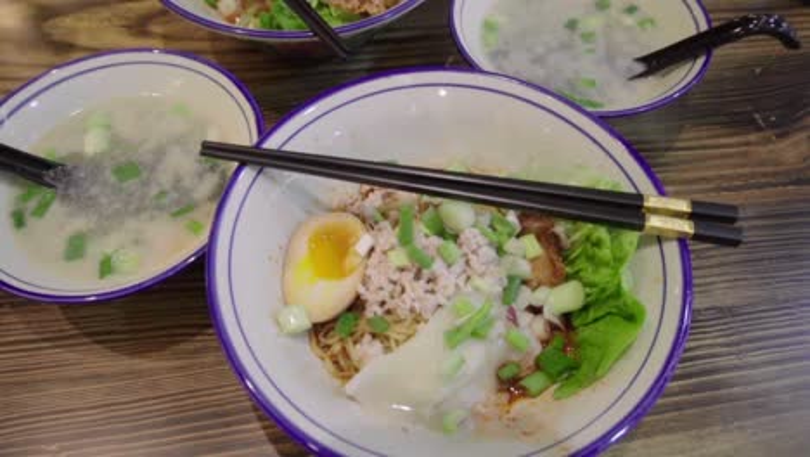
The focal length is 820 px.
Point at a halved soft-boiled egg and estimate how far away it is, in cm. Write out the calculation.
Pixel: (326, 263)
Edges: (308, 315), (343, 213)
Size in the image = √((343 - 308)² + (315 - 213)²) = 108 px
Physical size ≈ 4.9 cm
Depth = focal length × physical size / size in the image = 820 × 4.9 / 108 = 37.2 cm
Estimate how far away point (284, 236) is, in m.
0.382
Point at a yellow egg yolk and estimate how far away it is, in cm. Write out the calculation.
Pixel: (333, 250)
Edges: (326, 277), (340, 224)
Size in the image = √((340 - 326)² + (277 - 224)²) = 55 px
Physical size ≈ 2.5 cm
Depth = focal length × physical size / size in the image = 820 × 2.5 / 55 = 37.3 cm
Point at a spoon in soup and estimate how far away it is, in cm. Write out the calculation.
Pixel: (719, 40)
Edges: (636, 61), (786, 23)
Size in the image = √((786 - 636)² + (61 - 23)²) = 155 px
Physical size ≈ 8.1 cm
Depth = focal length × physical size / size in the image = 820 × 8.1 / 155 = 42.9 cm
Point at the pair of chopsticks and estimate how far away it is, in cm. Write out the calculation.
Pixel: (513, 194)
Edges: (201, 148), (741, 231)
Size in the image = √((741 - 201)² + (231 - 148)²) = 546 px
Physical size ≈ 22.6 cm
Depth = focal length × physical size / size in the image = 820 × 22.6 / 546 = 33.9 cm
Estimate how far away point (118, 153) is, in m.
0.455
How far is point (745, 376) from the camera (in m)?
0.375
